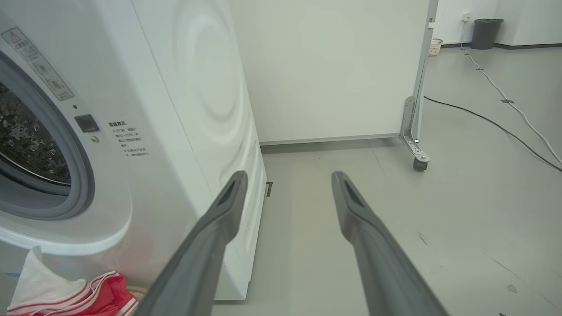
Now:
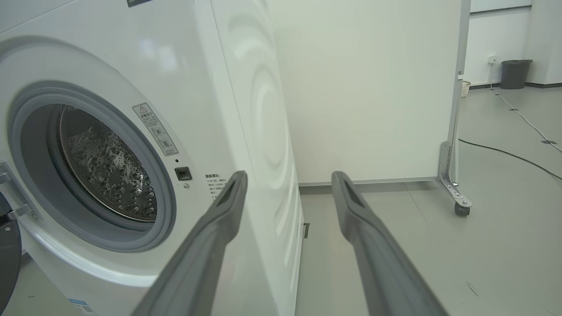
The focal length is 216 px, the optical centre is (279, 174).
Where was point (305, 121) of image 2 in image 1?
[266, 70]
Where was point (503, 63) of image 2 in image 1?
[476, 21]
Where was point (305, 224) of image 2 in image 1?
[268, 182]
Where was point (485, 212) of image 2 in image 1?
[441, 168]
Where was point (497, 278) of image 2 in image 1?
[446, 229]
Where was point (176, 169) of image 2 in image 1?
[77, 118]
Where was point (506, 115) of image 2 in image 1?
[472, 74]
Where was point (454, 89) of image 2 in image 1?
[424, 38]
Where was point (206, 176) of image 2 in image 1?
[110, 125]
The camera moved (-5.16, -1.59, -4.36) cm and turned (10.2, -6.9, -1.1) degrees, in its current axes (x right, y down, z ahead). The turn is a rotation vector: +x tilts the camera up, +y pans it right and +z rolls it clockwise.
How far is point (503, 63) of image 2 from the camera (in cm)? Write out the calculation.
In image 1: (476, 21)
Lens distortion: too large to triangulate
Estimated depth ~ 237.3 cm
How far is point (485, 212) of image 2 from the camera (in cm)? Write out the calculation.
In image 1: (441, 168)
Lens distortion: too large to triangulate
Estimated depth ~ 77.6 cm
